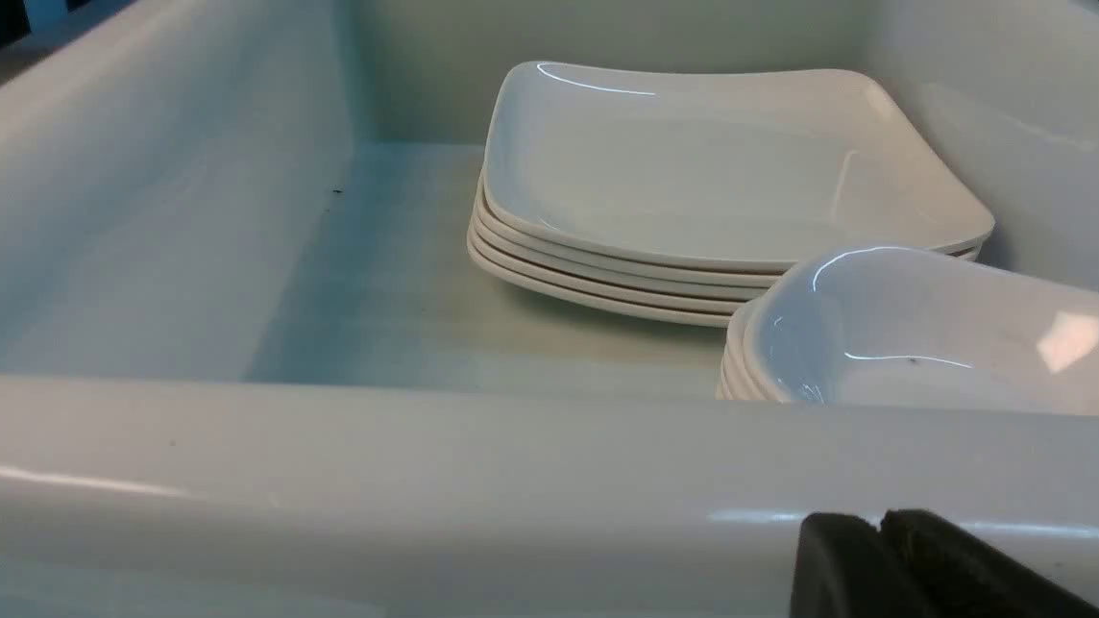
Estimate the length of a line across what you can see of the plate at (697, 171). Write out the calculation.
True size ≈ 23.4 cm
Edge pixels: (486, 163), (953, 175)
Size in the image = √((953 − 486)² + (175 − 163)²) = 467 px
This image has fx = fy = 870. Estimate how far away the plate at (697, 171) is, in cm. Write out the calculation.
Distance = focal length × true size ÷ size in the image = 870 × 23.4 ÷ 467 = 43.6 cm
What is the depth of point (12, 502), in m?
0.13
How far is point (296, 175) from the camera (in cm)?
45.3
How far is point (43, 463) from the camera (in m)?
0.13
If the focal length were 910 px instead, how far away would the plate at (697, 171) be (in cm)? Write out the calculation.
Distance = focal length × true size ÷ size in the image = 910 × 23.4 ÷ 467 = 45.6 cm
